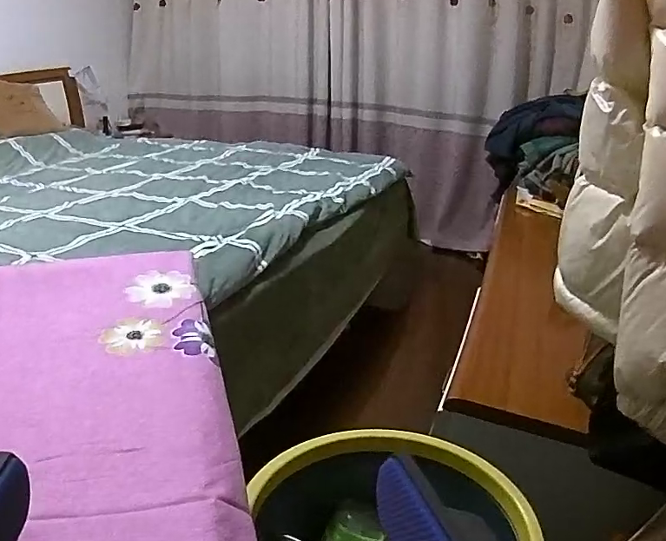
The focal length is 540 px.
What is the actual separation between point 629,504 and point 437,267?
232.4cm

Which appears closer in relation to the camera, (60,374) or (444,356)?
(60,374)

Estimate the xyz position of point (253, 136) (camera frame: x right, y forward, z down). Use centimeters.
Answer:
(-48.5, 332.9, -86.1)

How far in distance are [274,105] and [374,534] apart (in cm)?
310.1

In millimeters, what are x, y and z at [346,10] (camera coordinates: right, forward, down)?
(155, 2904, -1527)

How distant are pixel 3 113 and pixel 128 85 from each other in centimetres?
126.4

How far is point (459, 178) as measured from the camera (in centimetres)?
294.1

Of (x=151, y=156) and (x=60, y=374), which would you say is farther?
(x=151, y=156)

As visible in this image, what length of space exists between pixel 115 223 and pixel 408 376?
3.753ft

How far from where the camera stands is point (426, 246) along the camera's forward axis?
3.065m

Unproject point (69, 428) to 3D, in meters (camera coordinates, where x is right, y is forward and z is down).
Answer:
(-0.188, 0.340, 0.114)

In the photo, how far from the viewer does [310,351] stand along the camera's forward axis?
141.8cm

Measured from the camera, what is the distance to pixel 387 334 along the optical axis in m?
2.188

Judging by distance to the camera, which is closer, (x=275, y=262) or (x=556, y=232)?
(x=275, y=262)

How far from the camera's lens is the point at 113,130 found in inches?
132.82

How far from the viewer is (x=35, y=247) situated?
3.771 ft

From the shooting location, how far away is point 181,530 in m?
0.272

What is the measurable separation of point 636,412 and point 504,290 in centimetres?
79.2

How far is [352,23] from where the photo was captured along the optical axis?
292.4 centimetres

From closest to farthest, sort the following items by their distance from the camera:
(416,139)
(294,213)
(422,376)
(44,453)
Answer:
1. (44,453)
2. (294,213)
3. (422,376)
4. (416,139)

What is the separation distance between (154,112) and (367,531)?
11.747 feet

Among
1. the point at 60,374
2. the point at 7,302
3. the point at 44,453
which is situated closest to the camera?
the point at 44,453

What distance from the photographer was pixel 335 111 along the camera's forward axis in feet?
10.272
